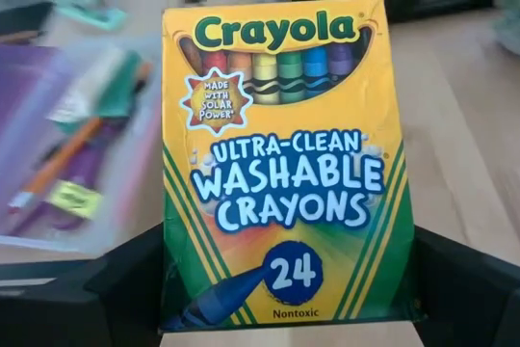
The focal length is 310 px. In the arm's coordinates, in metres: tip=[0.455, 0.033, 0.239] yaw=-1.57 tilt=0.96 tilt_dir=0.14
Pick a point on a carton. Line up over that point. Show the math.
Carton: at (281, 165)
Where the gripper would land: (284, 230)
Offset right in the image ~ 0.003 m
Offset up in the image ~ 0.006 m
Image right, in the arm's axes = (cos(yaw), sin(yaw)) = (cos(-1.57), sin(-1.57)) = (0.001, -1.000)
Image up, in the arm's axes = (-sin(yaw), cos(yaw)) = (1.000, 0.001)
Move = offset right * image right + offset up * image up = 0.003 * (0.001, -1.000) + 0.006 * (1.000, 0.001) = (0.006, -0.003) m
Goal = tip + move = (0.455, 0.033) + (0.006, -0.003) = (0.461, 0.030) m
Distance to move = sqrt(0.006**2 + (-0.003)**2) = 0.007 m
Lined up before the move (within 0.02 m)? 0.007 < 0.02, so yes
